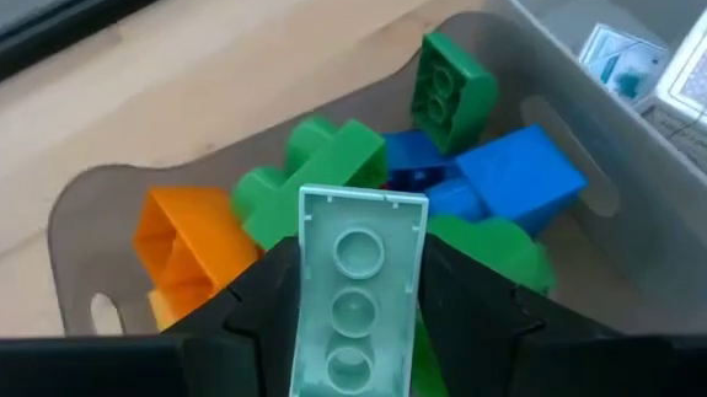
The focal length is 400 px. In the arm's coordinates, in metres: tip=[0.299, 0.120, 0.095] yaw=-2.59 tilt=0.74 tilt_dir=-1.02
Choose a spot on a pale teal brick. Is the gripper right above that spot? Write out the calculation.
Pale teal brick: at (358, 286)
Spot straight below the gripper: (353, 250)
Error right in the image ≈ 0.000 m
Error up in the image ≈ -0.011 m
Image right, in the arm's axes = (cos(yaw), sin(yaw)) = (cos(-2.59), sin(-2.59)) = (-0.852, -0.524)
Image up, in the arm's axes = (-sin(yaw), cos(yaw)) = (0.524, -0.852)
Move = error right * image right + error up * image up = 0.000 * (-0.852, -0.524) + (-0.011) * (0.524, -0.852) = (-0.006, 0.009) m
New position = tip + move = (0.299, 0.120) + (-0.006, 0.009) = (0.293, 0.129) m
Distance to move = sqrt((-0.006)^2 + 0.009^2) = 0.011 m
Lined up (within 0.02 m)? 0.011 < 0.02, so yes
